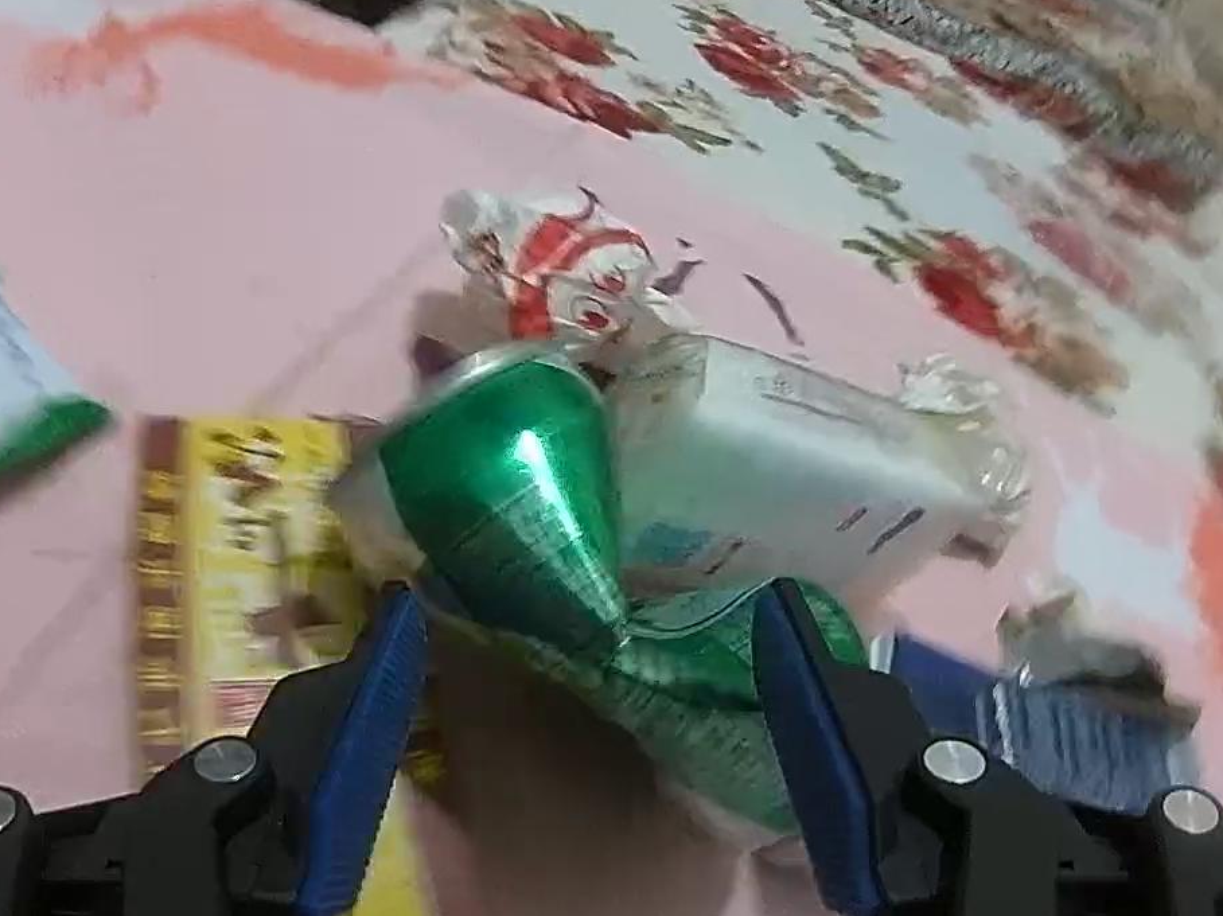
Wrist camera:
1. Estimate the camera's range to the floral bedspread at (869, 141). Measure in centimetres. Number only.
76.9
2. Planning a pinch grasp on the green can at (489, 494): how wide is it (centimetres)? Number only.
4.6
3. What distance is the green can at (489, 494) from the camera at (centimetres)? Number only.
12.3
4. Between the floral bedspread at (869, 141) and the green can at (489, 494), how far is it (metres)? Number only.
0.764
